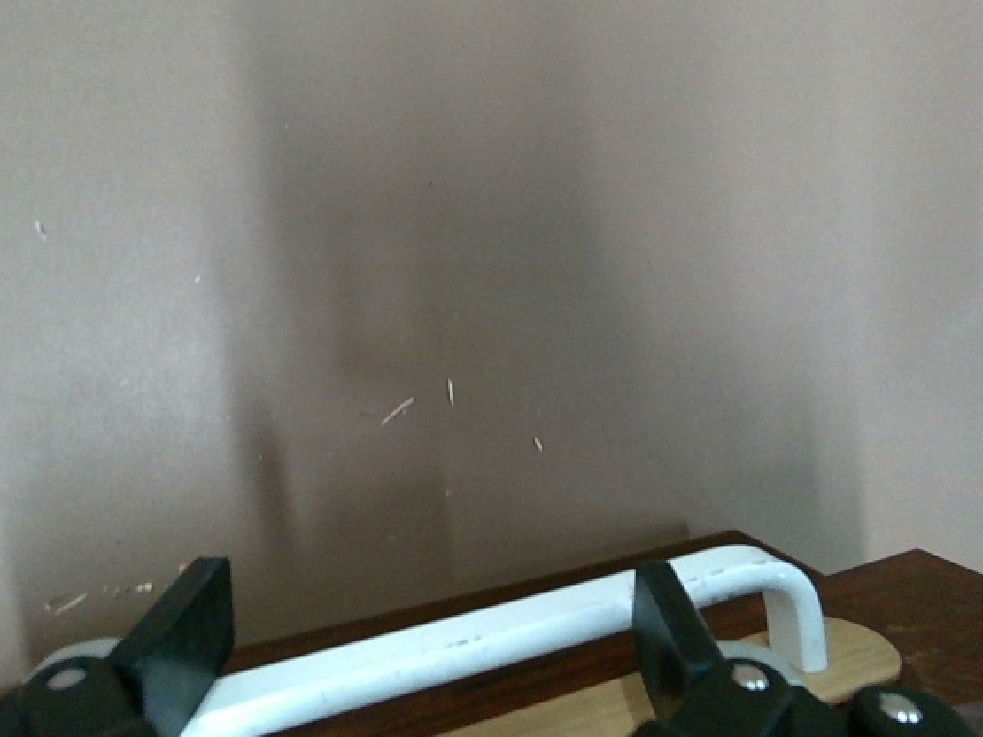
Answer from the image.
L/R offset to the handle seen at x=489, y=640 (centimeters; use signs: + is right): 1.3
